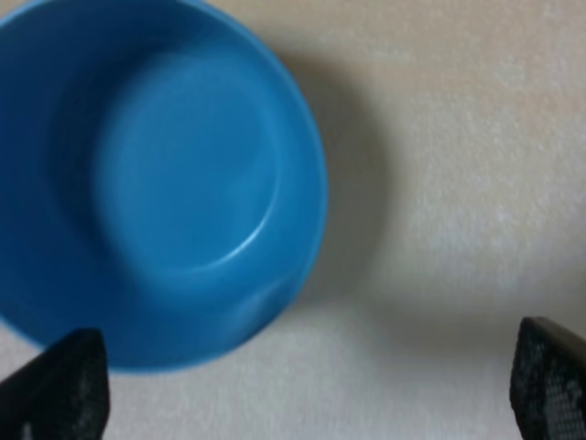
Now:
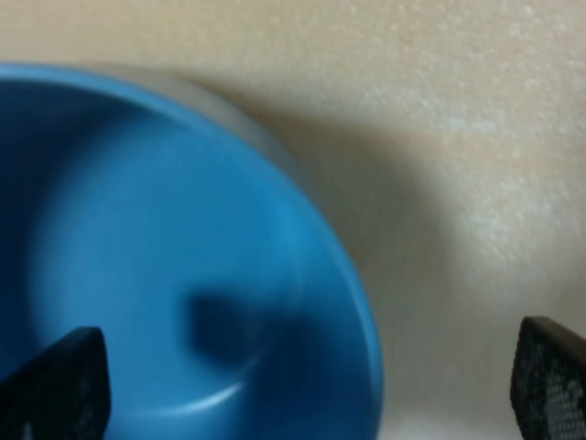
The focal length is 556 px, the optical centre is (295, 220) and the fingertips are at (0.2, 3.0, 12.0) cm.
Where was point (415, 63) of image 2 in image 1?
[352, 13]
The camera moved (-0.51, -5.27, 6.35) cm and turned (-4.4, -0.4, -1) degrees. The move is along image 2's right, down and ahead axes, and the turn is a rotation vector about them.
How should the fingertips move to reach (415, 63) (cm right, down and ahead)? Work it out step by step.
In image 1: (352, 13)
Lens distortion: small
Without the rotation = (352, 13) rotated by (4.4, 0.4, 1) degrees = (362, -36)
Parallax in y = -36 - 63 = -99 px
Pixels from centre = -36 - 220 = -256 px
Depth = (focal length * move down - pixels from centre * move ahead) / parallax = (556 * (-5.27) - (-256) * 6.35) / (-99) = (-2930.12 - (-1625.6)) / (-99) = -1304.52 / (-99) = 13.2 cm
Right of the camera = (x - centre x) * depth / focal length = (415 - 295) * 13.2 / 556 = 2.8 cm
Down from the camera = (y - centre y) * depth / focal length = (63 - 220) * 13.2 / 556 = -3.7 cm
Offset = (right, down, depth) - fingertips = (2.8, -3.7, 13.2) - (0.2, 3.0, 12.0) = (2.6, -6.7, 1.2) cm
If I closed now, would that point be between the fingertips? no
